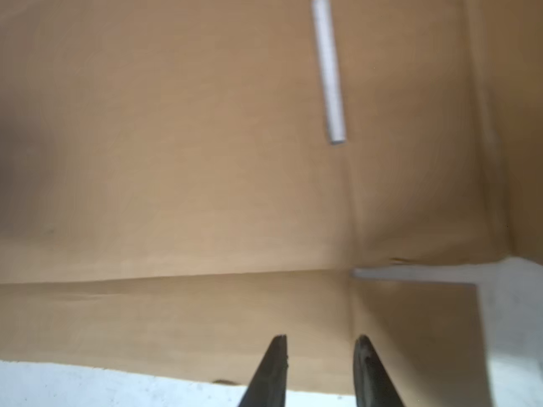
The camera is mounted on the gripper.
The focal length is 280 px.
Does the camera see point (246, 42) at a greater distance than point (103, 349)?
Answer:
No.
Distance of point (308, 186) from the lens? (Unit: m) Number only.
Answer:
0.124
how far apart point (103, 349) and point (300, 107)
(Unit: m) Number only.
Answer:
0.180
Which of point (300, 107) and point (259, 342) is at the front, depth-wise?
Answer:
point (300, 107)
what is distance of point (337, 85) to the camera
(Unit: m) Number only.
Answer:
0.113
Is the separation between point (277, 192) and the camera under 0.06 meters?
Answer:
No.
